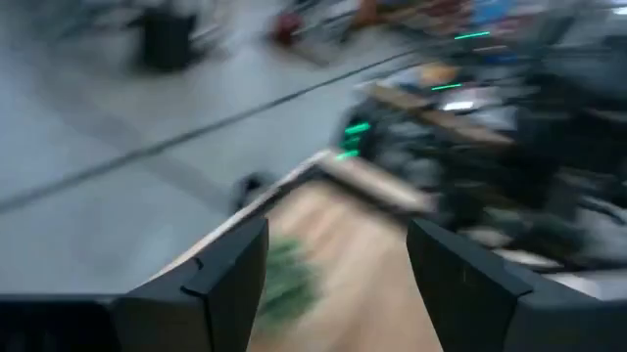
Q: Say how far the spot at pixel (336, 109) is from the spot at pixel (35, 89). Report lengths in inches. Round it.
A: about 99 inches
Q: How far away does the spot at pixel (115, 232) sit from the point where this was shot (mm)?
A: about 1474 millimetres
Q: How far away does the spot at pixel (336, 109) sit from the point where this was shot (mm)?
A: about 3412 millimetres
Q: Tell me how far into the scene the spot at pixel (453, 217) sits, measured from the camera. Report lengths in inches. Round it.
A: about 30 inches
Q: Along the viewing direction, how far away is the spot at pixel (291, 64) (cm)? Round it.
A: about 422 centimetres
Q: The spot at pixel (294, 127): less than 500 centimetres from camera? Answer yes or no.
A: yes
